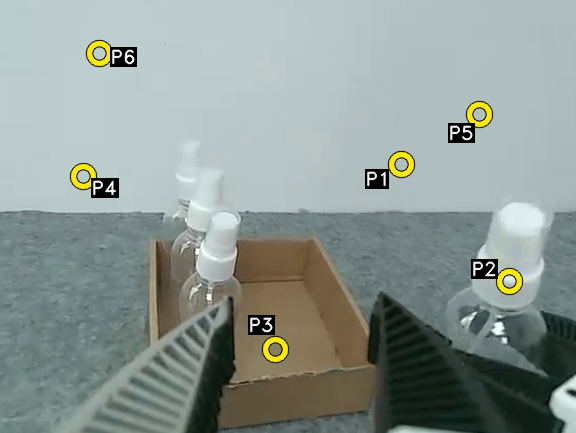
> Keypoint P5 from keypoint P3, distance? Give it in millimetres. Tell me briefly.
Close to 431mm.
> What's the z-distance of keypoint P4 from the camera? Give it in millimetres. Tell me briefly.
Around 542mm.
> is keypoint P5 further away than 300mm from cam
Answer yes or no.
Yes.
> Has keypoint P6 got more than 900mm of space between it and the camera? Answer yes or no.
No.
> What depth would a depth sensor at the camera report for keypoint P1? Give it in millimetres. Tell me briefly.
Close to 650mm.
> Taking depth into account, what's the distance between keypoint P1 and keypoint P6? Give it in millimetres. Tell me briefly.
Around 392mm, point to point.
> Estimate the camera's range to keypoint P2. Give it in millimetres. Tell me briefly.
Its depth is about 203mm.
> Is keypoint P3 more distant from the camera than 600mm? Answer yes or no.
No.
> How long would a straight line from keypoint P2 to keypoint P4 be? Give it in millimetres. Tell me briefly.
Somewhere around 475mm.
